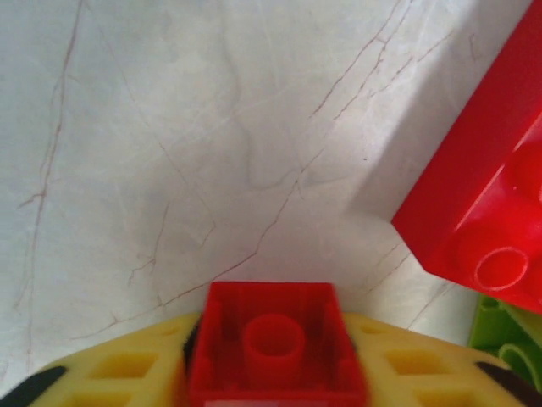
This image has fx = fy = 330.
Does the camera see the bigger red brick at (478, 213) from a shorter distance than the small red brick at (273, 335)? yes
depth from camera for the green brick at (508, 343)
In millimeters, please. Roughly 78 millimeters.
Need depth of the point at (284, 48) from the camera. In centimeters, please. Depth: 6.2 centimeters.
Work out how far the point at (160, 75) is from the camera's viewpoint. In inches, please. About 2.5 inches from the camera.
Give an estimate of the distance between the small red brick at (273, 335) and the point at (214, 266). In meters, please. Roughly 0.022 meters.
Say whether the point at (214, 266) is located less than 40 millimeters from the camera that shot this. no
